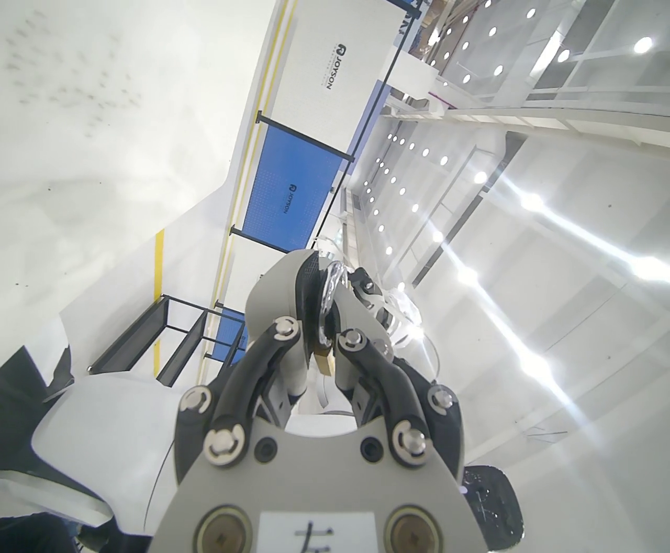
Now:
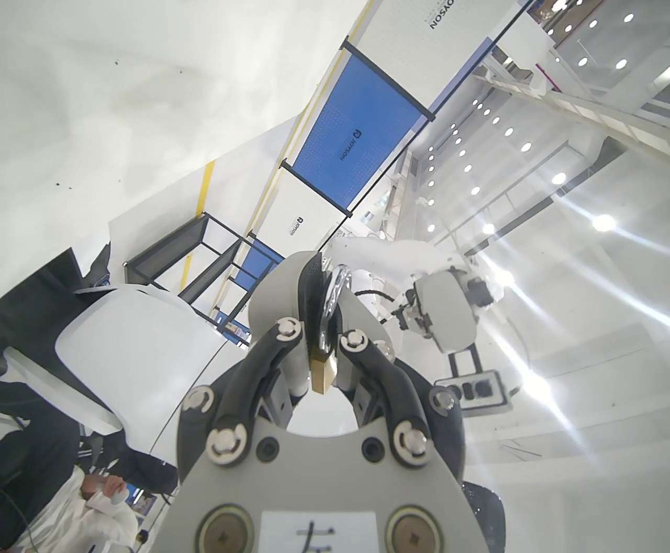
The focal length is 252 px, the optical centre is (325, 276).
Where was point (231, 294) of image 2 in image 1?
[213, 371]
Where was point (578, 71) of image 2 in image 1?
[465, 87]
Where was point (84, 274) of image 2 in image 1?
[47, 383]
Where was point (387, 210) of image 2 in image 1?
[345, 246]
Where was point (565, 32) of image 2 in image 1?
[445, 59]
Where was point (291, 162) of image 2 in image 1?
[239, 227]
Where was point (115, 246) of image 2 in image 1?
[75, 351]
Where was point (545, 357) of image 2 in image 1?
[531, 336]
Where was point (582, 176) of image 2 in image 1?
[499, 170]
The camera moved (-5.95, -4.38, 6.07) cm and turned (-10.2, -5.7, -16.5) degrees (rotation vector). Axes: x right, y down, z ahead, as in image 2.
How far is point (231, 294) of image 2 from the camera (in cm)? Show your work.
Match in image 1: (213, 371)
Lens distortion: small
Corrected for the turn = (213, 371) rotated by (10.2, 5.7, 16.5) degrees = (231, 291)
Disparity in y = 291 - 294 = -3 px, too small to triangulate
Depth by eye ≈ 595.9 cm
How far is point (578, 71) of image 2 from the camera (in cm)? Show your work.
Match in image 1: (465, 87)
Lens distortion: too large to triangulate
Depth by eye ≈ 576.5 cm
